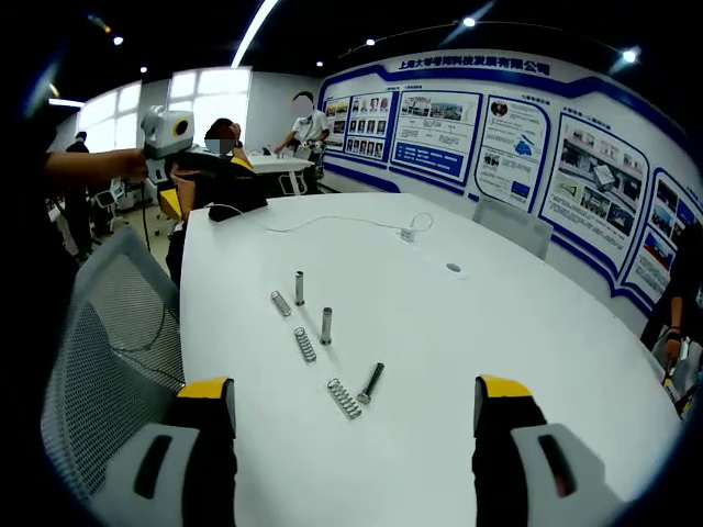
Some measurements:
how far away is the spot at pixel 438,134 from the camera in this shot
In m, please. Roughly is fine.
2.1
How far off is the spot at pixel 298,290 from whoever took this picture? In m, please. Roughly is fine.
0.4
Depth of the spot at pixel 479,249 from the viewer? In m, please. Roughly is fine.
0.7
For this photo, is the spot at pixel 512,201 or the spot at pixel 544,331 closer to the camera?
spot at pixel 544,331
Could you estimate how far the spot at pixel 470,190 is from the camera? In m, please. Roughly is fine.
2.1
